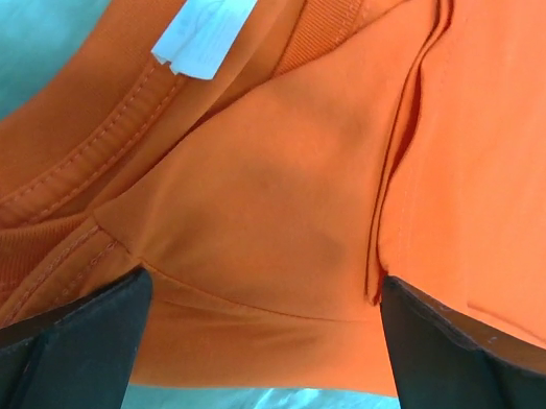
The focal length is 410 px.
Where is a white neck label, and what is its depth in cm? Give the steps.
Pixel: (197, 41)
Opposite edges: (180, 11), (231, 45)
Apparent span = √((231 − 180)² + (45 − 11)²) = 61 px
Actual span ≈ 1.8 cm
Depth = focal length × actual span / apparent span = 410 × 1.8 / 61 = 12.1 cm
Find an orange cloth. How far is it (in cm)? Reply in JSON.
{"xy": [412, 131], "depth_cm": 18.2}
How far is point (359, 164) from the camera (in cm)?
17.4
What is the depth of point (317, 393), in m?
0.23
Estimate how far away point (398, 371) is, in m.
0.12
